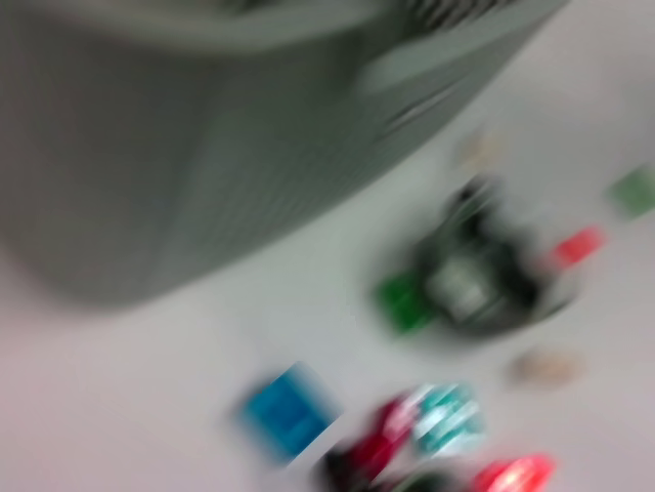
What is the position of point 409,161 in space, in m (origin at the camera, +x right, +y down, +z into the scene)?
(0.057, -0.057, 0.403)

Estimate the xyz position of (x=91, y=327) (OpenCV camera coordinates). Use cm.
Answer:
(-10.1, 3.4, 27.8)

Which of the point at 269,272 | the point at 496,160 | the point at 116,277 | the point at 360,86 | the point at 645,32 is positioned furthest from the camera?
the point at 645,32

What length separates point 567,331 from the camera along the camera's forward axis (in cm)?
38.2

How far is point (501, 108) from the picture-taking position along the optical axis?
1.533 ft

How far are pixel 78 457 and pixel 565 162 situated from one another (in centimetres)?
37.8

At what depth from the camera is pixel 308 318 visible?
1.052 feet

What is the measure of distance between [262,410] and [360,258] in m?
0.109

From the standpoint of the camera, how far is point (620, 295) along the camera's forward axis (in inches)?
16.33

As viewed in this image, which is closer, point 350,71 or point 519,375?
point 350,71

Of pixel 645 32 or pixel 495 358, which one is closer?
pixel 495 358

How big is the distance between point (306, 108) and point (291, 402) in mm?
148

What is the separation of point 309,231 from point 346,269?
2.9 centimetres

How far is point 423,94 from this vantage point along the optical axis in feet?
0.867

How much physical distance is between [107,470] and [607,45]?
54.4 cm

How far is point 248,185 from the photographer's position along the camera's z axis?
0.219 metres

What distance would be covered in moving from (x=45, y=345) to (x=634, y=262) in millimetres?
375

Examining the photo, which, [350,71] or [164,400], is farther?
[164,400]

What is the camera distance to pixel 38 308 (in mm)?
273

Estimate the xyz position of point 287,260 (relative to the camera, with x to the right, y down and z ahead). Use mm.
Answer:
(-18, 6, 332)

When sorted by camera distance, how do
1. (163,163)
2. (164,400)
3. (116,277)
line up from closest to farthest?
(163,163), (116,277), (164,400)

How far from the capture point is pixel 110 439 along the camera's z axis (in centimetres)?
26.0

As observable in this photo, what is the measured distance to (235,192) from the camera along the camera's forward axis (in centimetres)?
21.7
